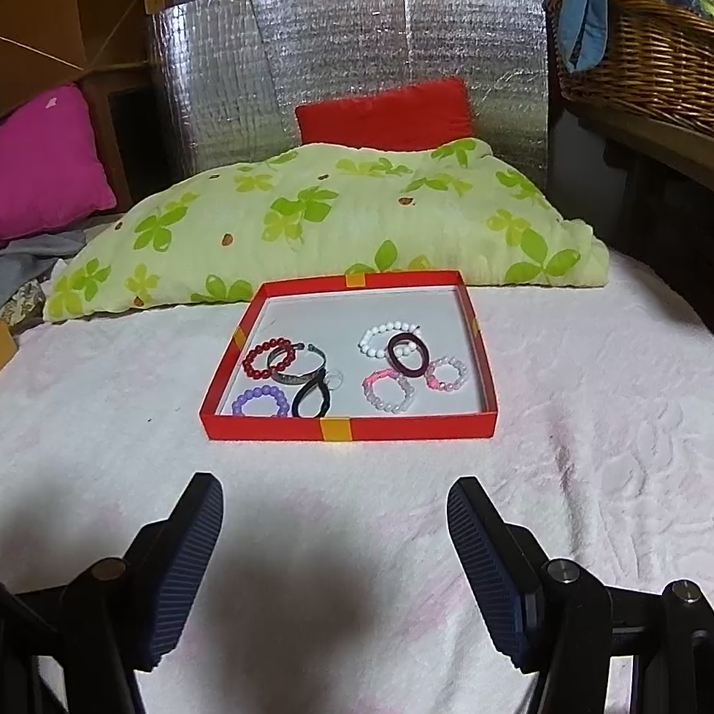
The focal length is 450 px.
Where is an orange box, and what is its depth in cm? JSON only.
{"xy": [479, 423], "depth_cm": 36.3}
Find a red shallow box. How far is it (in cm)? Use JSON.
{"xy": [345, 295], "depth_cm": 58.9}
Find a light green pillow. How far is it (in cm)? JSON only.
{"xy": [313, 209], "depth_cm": 60.8}
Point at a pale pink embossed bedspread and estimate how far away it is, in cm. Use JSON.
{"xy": [337, 661], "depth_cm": 24.1}
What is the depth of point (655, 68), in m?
0.450
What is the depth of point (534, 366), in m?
0.445
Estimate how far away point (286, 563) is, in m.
0.303
